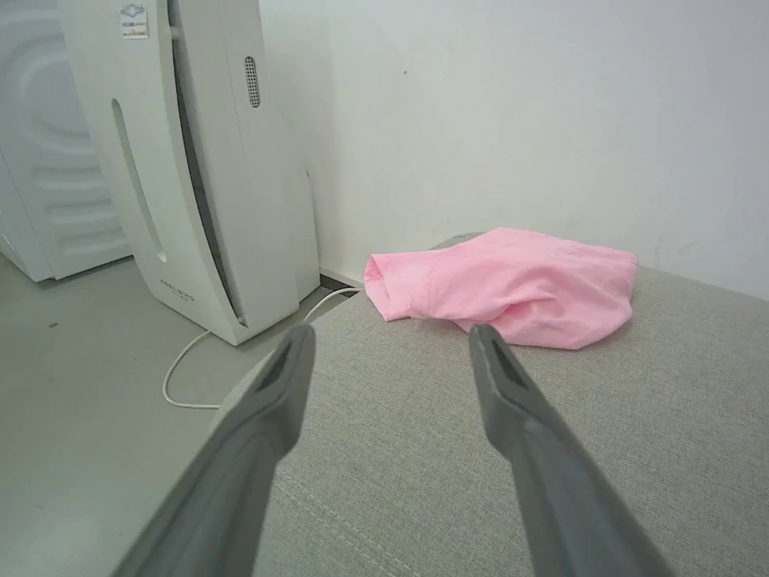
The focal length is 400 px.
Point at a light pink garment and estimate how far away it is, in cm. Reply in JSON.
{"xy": [525, 281], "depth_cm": 33.3}
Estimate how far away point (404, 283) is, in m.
0.44
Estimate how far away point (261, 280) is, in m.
0.93
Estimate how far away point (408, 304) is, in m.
0.36
